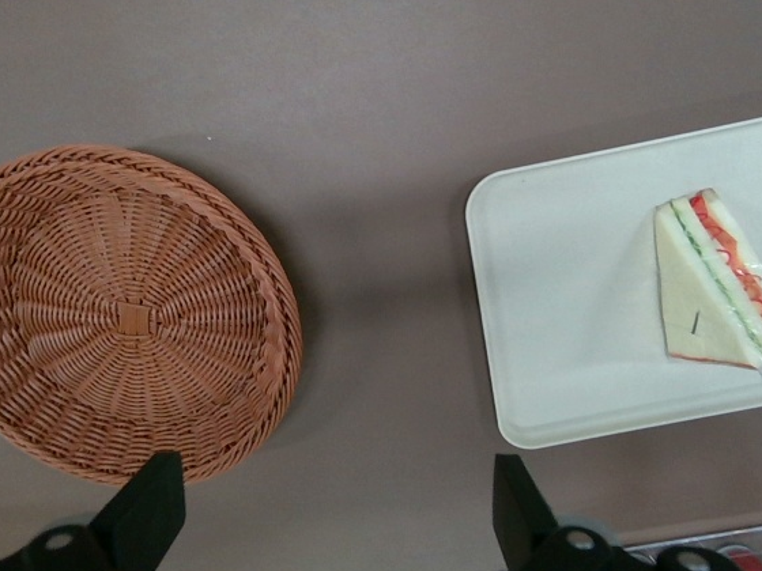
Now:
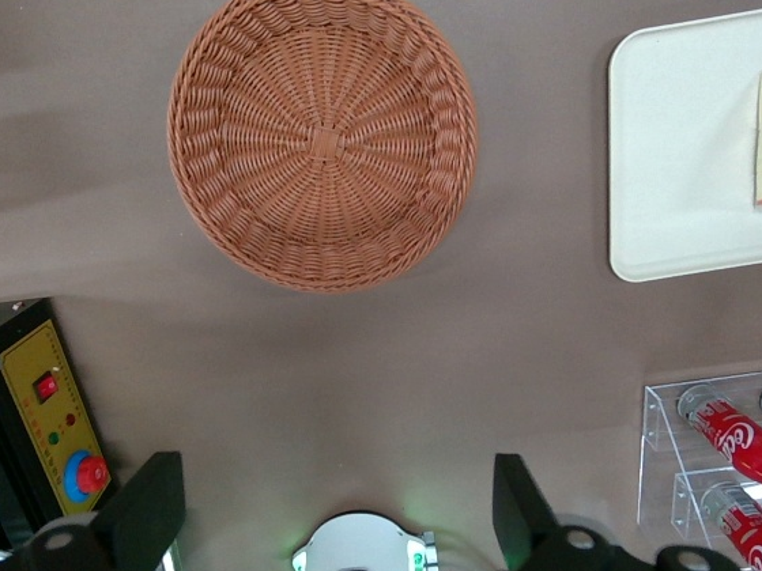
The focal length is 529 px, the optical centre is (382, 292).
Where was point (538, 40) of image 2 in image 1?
[376, 187]
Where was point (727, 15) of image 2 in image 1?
[602, 149]
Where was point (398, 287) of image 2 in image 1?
[252, 462]
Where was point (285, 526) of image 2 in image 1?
out of view
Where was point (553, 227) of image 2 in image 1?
[426, 391]
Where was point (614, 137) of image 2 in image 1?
[485, 290]
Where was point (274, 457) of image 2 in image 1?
out of view
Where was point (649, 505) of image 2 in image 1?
out of view
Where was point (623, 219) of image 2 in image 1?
[511, 378]
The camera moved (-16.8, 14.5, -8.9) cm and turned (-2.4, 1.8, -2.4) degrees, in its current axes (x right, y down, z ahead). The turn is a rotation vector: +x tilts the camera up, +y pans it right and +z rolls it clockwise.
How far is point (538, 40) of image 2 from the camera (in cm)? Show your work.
In image 1: (376, 187)
Lens distortion: small
Without the rotation = (376, 187) rotated by (2.4, -1.8, 2.4) degrees = (364, 163)
Parallax in x = 364 - 538 = -174 px
Pixels from centre = 364 - 382 = -18 px
Depth = (focal length * move right - pixels from centre * move ahead) / parallax = (529 * (-16.8) - (-18) * (-8.9)) / (-174) = (-8887.2 - 160.2) / (-174) = -9047.4 / (-174) = 52.0 cm
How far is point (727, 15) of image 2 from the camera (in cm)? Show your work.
In image 1: (602, 149)
Lens distortion: small
Without the rotation = (602, 149) rotated by (2.4, -1.8, 2.4) degrees = (591, 136)
Parallax in x = 591 - 727 = -136 px
Pixels from centre = 591 - 382 = 209 px
Depth = (focal length * move right - pixels from centre * move ahead) / parallax = (529 * (-16.8) - 209 * (-8.9)) / (-136) = (-8887.2 - (-1860.1)) / (-136) = -7027.1 / (-136) = 51.7 cm
